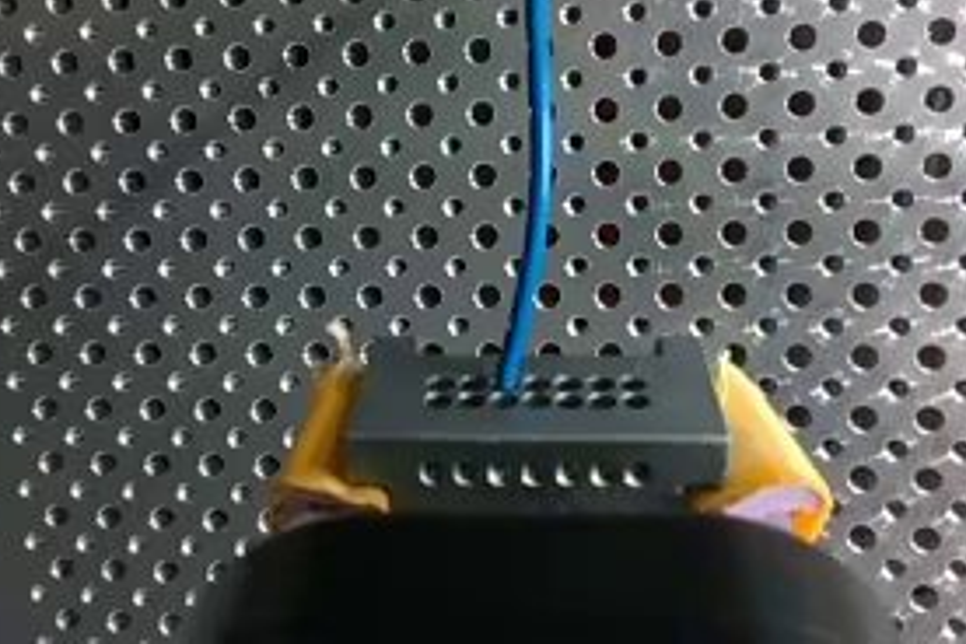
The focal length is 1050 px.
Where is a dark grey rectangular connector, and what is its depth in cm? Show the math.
Pixel: (593, 442)
Opposite edges: (351, 425), (722, 425)
Apparent size = 722 - 351 = 371 px
Actual size ≈ 4.0 cm
Depth = focal length · actual size / apparent size = 1050 · 4.0 / 371 = 11.3 cm
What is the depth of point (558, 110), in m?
0.34
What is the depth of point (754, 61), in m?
0.33
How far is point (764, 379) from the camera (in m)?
0.34
